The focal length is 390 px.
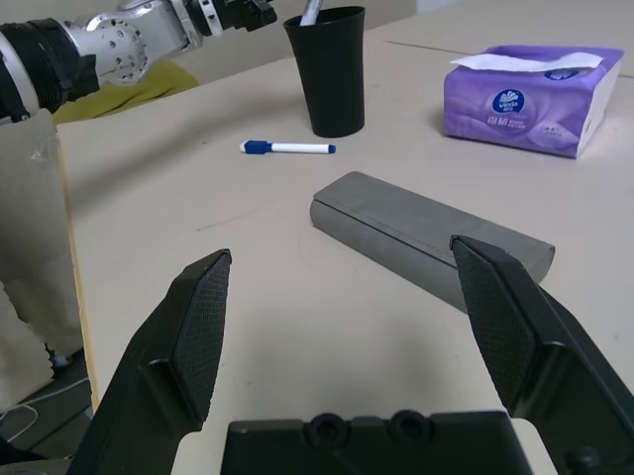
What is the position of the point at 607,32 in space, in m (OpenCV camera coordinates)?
(0.428, -0.296, 0.557)

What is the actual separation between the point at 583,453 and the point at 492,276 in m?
0.042

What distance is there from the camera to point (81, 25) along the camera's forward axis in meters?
0.321

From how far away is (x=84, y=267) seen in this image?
0.322m

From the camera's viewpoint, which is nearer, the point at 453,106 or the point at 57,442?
the point at 453,106

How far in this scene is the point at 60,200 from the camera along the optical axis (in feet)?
3.502

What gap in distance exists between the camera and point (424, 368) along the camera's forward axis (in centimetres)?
19.9

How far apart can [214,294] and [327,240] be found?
0.621ft

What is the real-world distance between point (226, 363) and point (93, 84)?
0.876 ft

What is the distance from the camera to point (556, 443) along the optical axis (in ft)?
0.266

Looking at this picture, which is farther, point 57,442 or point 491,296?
point 57,442

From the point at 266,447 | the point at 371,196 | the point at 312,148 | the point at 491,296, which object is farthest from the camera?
the point at 312,148

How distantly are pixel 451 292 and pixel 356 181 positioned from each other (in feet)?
0.387

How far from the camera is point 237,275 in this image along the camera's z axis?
28.3 centimetres

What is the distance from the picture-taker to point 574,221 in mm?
267

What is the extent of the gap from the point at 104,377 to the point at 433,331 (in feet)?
0.632

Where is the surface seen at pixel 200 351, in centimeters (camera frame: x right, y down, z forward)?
(-2.7, 2.8, 9.6)

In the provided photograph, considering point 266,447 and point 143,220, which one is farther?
point 143,220

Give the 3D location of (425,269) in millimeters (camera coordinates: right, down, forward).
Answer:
(68, 19, 232)

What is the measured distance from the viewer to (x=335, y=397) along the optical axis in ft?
0.637

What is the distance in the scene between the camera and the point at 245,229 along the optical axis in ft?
1.078

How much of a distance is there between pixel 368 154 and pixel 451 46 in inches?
15.06

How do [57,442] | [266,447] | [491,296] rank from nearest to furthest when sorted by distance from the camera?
[266,447], [491,296], [57,442]
